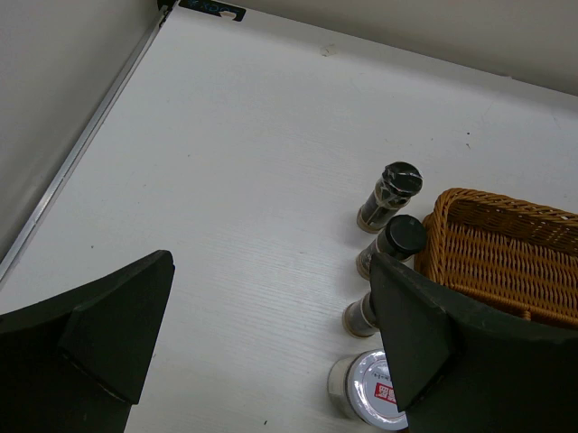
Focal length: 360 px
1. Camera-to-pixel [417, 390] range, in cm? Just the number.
9.5
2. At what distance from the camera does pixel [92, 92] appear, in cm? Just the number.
52.8
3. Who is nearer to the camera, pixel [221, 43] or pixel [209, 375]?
pixel [209, 375]
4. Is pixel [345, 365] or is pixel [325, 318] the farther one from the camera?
pixel [325, 318]
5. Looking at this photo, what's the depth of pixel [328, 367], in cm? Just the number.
37.4
